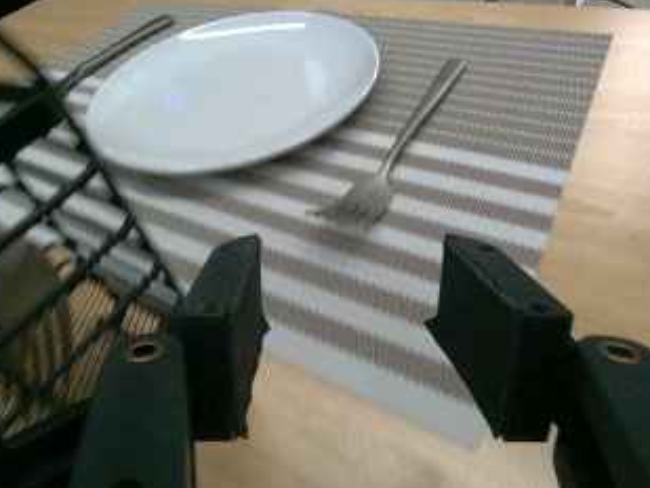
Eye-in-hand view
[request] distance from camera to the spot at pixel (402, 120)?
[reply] The camera is 278 millimetres from the spot at pixel (402, 120).
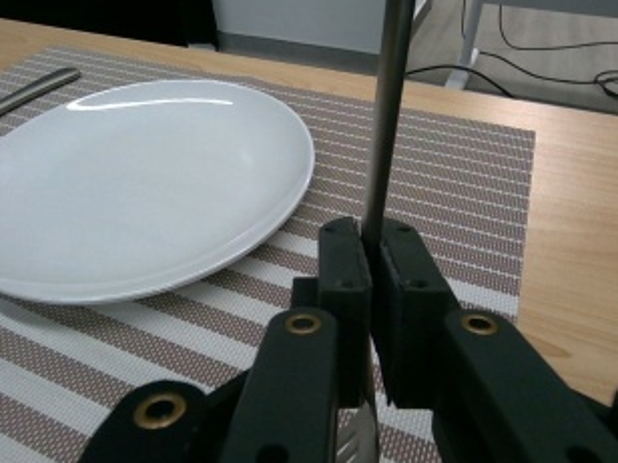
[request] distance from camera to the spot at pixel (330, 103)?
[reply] The camera is 334 millimetres from the spot at pixel (330, 103).
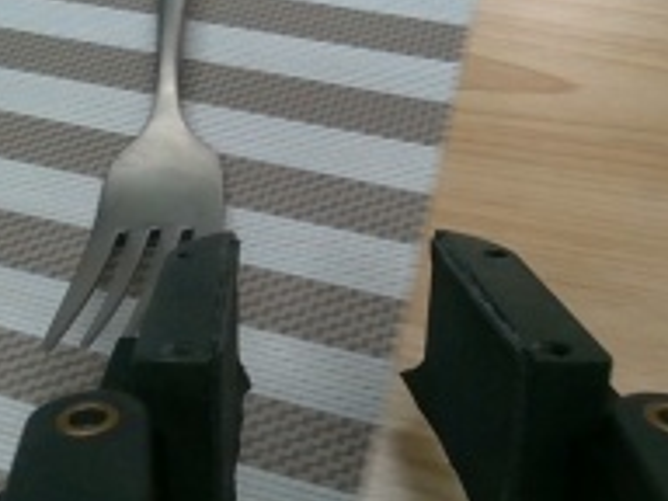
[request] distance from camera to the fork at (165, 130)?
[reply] The camera is 149 millimetres from the fork at (165, 130).
